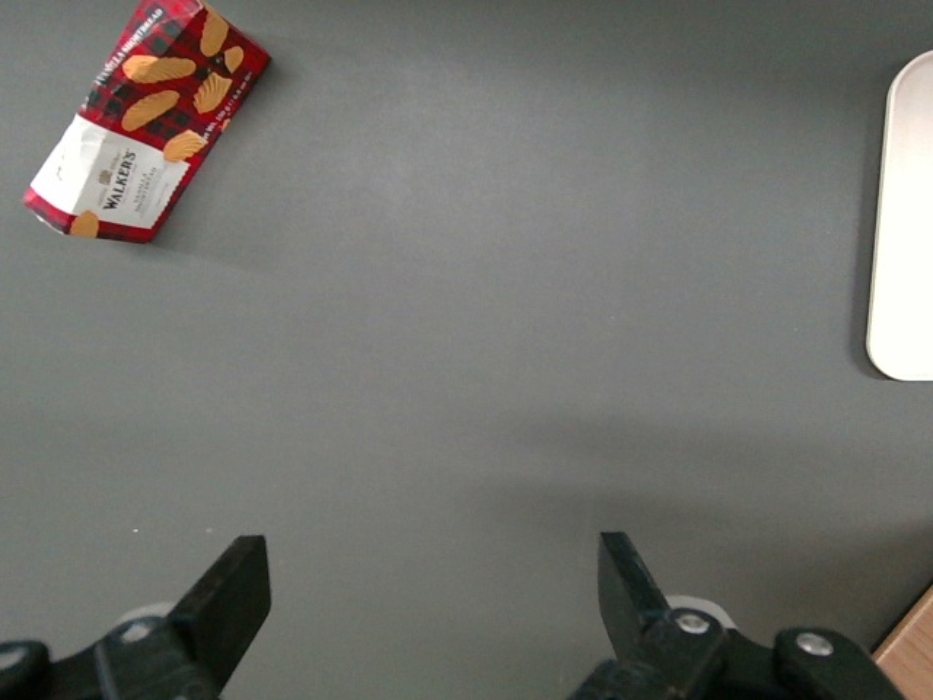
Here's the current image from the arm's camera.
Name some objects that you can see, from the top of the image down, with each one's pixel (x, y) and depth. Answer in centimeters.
red shortbread cookie box: [177, 75]; 44.5 cm
white rectangular tray: [900, 331]; 48.6 cm

